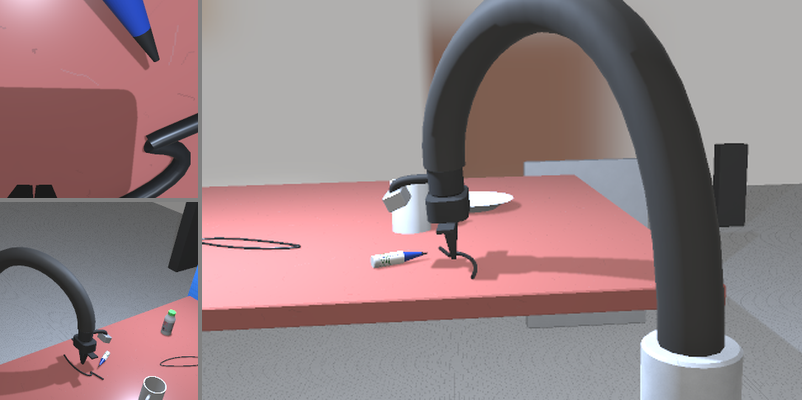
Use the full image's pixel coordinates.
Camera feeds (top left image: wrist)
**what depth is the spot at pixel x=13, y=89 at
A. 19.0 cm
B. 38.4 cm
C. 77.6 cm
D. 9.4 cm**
D

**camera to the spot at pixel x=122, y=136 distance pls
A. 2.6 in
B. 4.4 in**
B

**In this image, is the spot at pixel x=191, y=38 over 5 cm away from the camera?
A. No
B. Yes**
B

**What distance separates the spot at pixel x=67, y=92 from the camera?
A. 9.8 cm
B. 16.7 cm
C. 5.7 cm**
A

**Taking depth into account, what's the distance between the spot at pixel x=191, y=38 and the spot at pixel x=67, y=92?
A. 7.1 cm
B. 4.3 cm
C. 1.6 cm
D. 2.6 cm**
B

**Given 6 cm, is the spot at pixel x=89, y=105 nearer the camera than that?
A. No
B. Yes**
A

